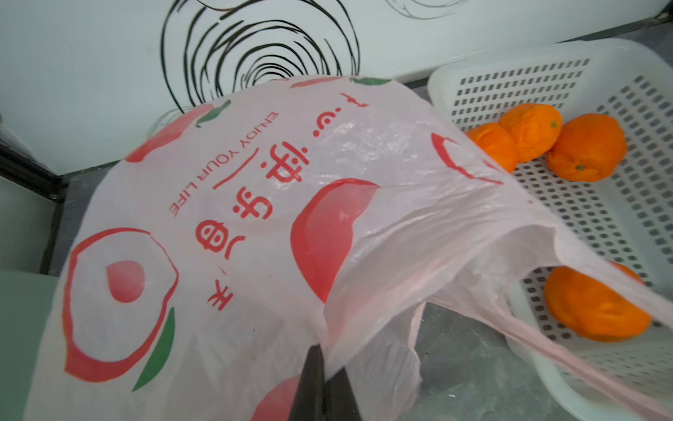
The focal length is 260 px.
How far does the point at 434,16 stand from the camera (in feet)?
1.363

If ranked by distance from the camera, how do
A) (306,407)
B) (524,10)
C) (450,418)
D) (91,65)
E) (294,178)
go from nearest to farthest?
(306,407) < (294,178) < (450,418) < (91,65) < (524,10)

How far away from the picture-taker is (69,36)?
12.00 inches

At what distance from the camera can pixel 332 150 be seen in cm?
14.5

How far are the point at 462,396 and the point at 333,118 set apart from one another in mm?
297

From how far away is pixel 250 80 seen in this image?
41.5 cm

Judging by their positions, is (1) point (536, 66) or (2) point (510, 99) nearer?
(1) point (536, 66)

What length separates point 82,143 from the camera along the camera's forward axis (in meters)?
0.416

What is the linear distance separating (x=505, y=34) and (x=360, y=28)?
0.900 feet

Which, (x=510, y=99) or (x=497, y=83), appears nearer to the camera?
(x=497, y=83)

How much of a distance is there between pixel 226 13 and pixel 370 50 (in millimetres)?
226

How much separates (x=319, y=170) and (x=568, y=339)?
1.126ft

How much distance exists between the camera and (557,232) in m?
0.106

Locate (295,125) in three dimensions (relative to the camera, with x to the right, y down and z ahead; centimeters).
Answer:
(-2.5, -4.7, 15.2)

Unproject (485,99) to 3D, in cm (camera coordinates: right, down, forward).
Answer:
(20.2, -14.2, 36.4)

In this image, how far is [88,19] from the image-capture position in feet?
0.978

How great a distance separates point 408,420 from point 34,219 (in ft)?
2.046

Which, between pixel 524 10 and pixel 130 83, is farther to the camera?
pixel 524 10

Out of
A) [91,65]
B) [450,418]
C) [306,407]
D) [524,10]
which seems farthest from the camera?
[524,10]

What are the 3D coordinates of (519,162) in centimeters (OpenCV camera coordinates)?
(24.6, -6.2, 36.4)

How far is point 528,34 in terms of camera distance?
0.485 metres

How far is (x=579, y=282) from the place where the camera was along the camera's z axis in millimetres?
263

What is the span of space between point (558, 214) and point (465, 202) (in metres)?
0.340
